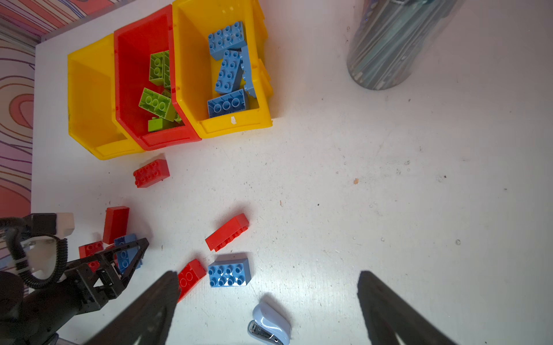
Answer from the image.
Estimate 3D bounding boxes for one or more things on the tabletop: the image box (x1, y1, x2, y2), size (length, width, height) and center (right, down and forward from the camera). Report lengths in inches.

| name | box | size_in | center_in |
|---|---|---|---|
| red toy brick | [205, 213, 249, 252] | [2.5, 1.0, 1.3] | [-2.8, 3.4, 11.9] |
| red toy brick | [133, 159, 170, 188] | [2.6, 1.3, 0.9] | [-9.1, 0.1, 13.9] |

